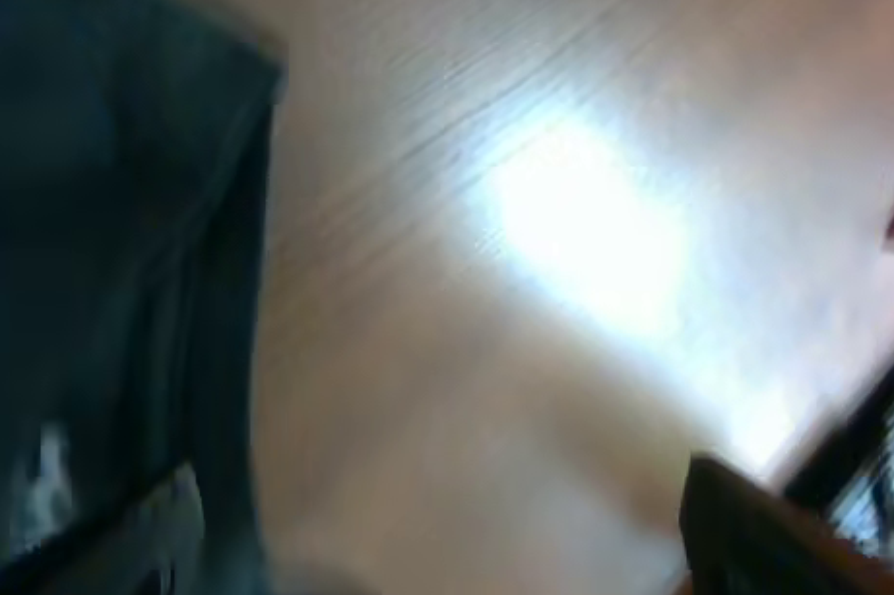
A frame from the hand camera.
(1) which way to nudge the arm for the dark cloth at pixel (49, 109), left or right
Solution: Left
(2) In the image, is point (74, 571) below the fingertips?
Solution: Yes
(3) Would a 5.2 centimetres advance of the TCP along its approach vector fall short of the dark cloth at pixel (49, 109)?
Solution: Yes
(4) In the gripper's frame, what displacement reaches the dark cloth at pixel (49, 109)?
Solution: 9.2 centimetres left / 4.2 centimetres up / 7.6 centimetres forward
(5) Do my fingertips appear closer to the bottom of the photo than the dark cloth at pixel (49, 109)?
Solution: Yes
